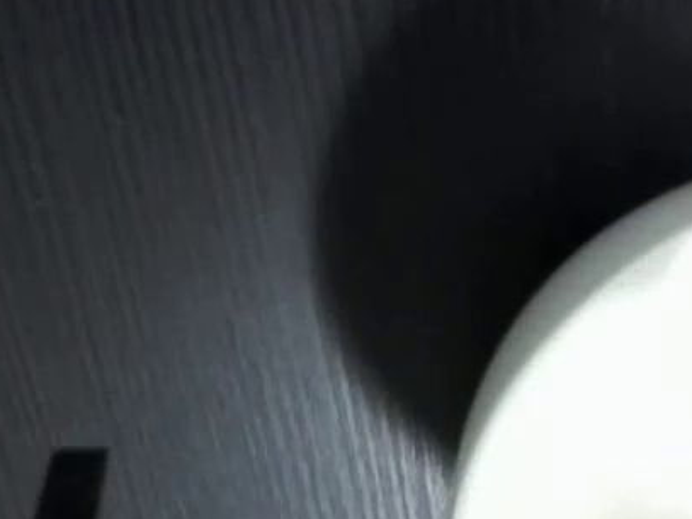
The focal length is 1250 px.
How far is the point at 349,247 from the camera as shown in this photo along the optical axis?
248 millimetres

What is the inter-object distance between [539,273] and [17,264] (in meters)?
0.104

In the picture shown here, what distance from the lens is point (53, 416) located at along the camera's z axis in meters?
0.256

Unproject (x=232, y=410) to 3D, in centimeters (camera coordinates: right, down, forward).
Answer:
(-2.4, 3.2, 25.9)

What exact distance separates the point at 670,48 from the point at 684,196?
0.111 ft

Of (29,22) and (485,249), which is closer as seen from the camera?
(29,22)

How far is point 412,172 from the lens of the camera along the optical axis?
0.243 metres

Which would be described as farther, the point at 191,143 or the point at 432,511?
the point at 432,511

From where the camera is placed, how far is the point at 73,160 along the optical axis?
23.6cm

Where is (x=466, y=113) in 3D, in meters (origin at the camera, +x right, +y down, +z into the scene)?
(0.022, -0.027, 0.240)

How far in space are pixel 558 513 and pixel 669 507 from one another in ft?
0.102

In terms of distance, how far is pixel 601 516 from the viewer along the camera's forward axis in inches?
9.82

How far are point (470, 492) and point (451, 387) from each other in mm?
61

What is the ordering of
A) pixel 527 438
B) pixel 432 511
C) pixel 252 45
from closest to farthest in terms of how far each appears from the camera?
pixel 527 438 < pixel 252 45 < pixel 432 511

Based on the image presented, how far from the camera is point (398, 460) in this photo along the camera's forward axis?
26.7 centimetres

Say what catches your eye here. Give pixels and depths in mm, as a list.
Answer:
- bowl (641, 472): 252 mm

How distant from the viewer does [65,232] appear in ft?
0.792

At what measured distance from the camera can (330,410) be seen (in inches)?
10.26
